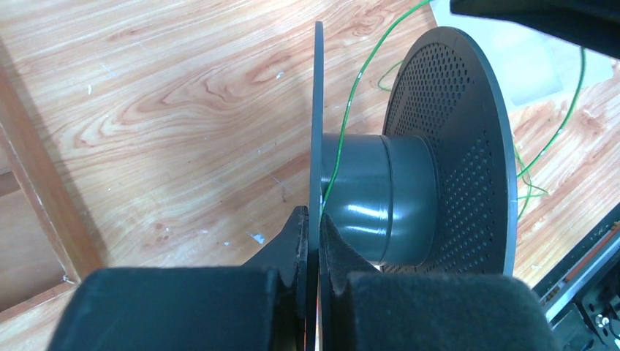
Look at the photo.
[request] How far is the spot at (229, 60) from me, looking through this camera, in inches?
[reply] 11.9 inches
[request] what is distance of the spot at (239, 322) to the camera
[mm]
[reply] 31 millimetres
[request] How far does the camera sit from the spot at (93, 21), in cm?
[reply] 27.1 centimetres
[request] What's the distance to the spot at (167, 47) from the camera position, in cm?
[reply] 28.6 centimetres
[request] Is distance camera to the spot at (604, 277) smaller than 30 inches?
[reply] Yes
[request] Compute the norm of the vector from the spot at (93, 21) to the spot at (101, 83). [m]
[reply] 0.056 metres
